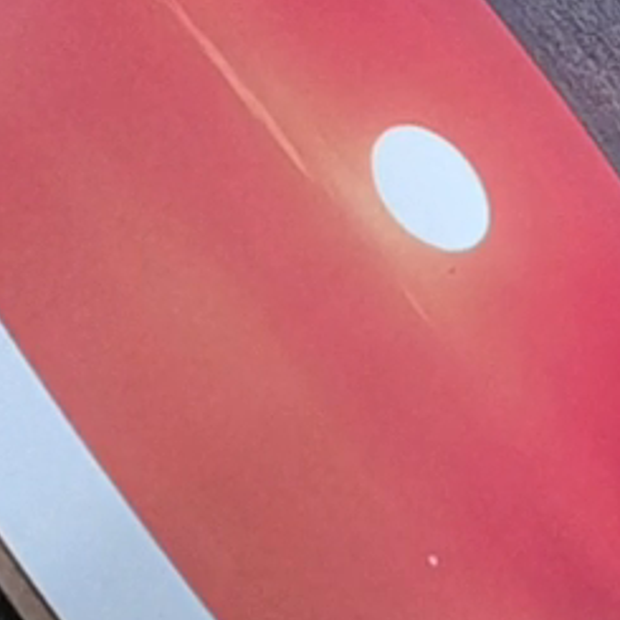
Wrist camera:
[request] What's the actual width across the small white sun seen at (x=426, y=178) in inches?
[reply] 1.1 inches
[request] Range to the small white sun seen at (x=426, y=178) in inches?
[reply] 6.1 inches
